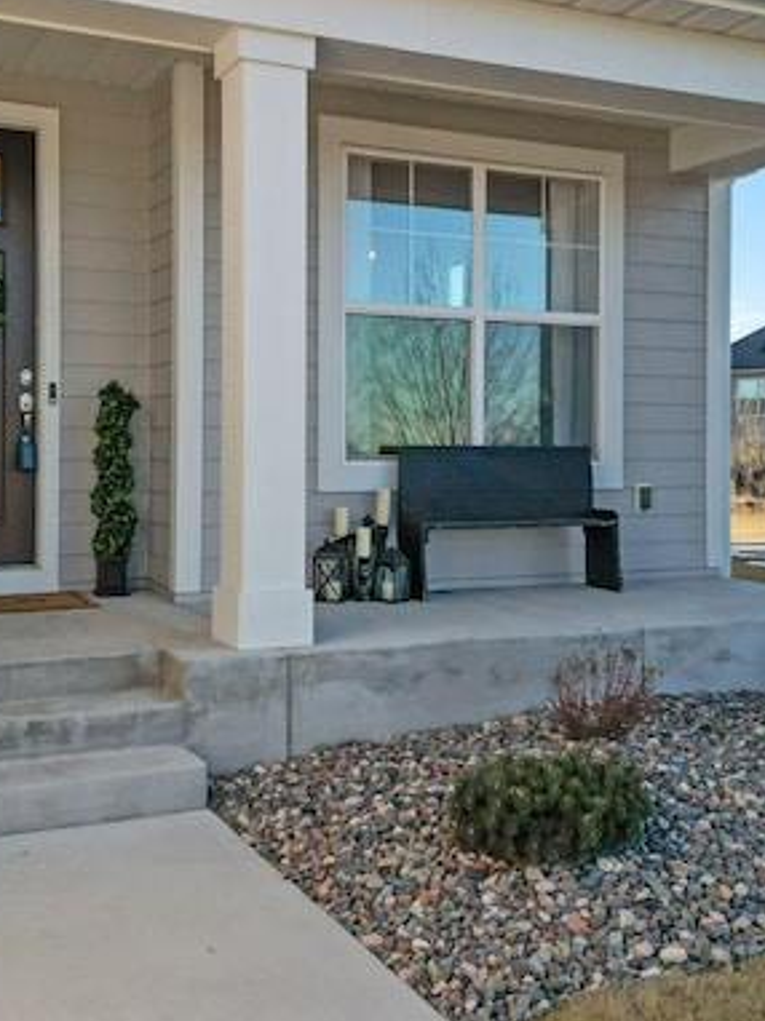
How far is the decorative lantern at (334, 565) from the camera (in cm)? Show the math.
Opposite edges: (334, 537), (334, 603)
Real size ≈ 30.1 cm
Size in pixels = 603 - 537 = 66 px
Focal length ≈ 1170 px
Distance = focal length × real size / size in pixels = 1170 × 30.1 / 66 = 533.6 cm
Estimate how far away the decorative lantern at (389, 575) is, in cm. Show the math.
Opposite edges: (392, 547), (392, 603)
Real size ≈ 25.8 cm
Size in pixels = 603 - 547 = 56 px
Distance = focal length × real size / size in pixels = 1170 × 25.8 / 56 = 539.0 cm
